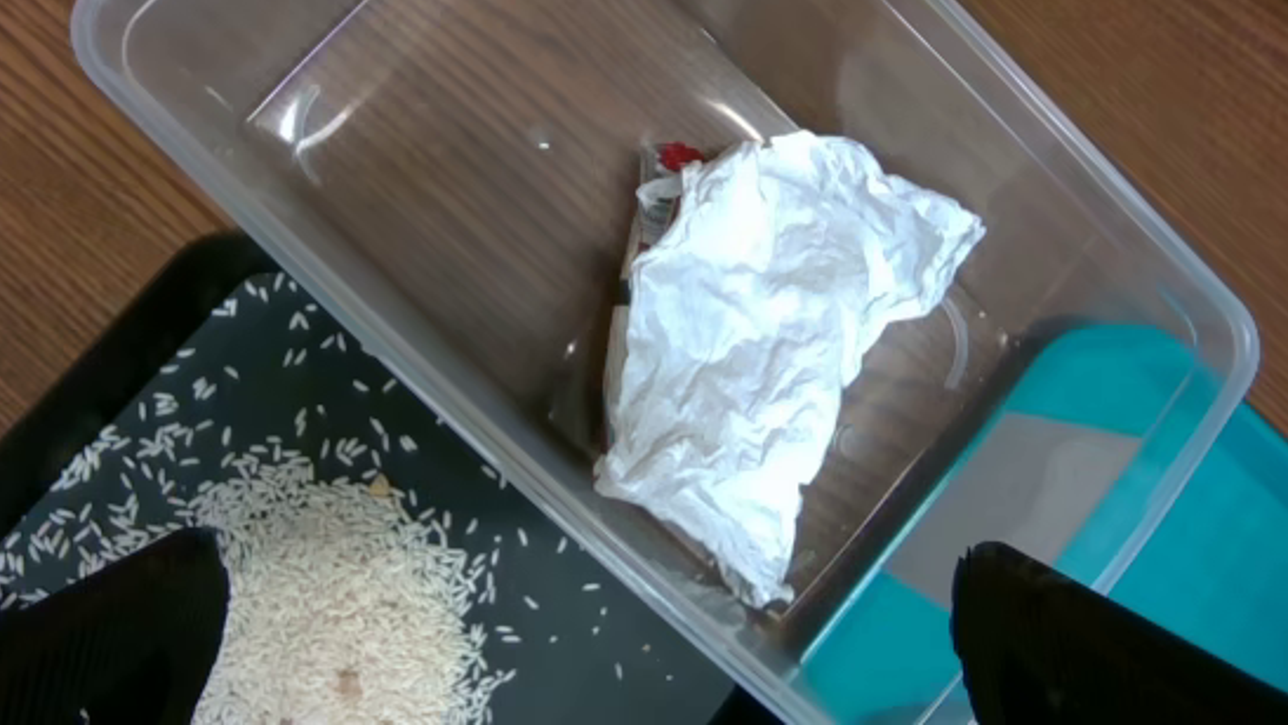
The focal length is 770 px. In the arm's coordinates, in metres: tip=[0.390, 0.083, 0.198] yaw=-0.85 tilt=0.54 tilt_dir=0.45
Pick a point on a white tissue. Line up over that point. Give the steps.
White tissue: pixel (813, 250)
Where the gripper would land: (521, 455)
Gap right in the picture ~ 0.108 m
Gap up in the picture ~ 0.065 m
Picture right, in the arm's axes = (cos(yaw), sin(yaw)) = (cos(-0.85), sin(-0.85)) = (0.660, -0.751)
Picture up, in the arm's axes = (-sin(yaw), cos(yaw)) = (0.751, 0.660)
Move = gap right * picture right + gap up * picture up = 0.108 * (0.660, -0.751) + 0.065 * (0.751, 0.660) = (0.120, -0.038) m
New position = tip + move = (0.390, 0.083) + (0.120, -0.038) = (0.510, 0.045) m
Distance to move = sqrt(0.120**2 + (-0.038)**2) = 0.126 m
Lined up before the move (within 0.02 m)? 0.126 >= 0.02, so no
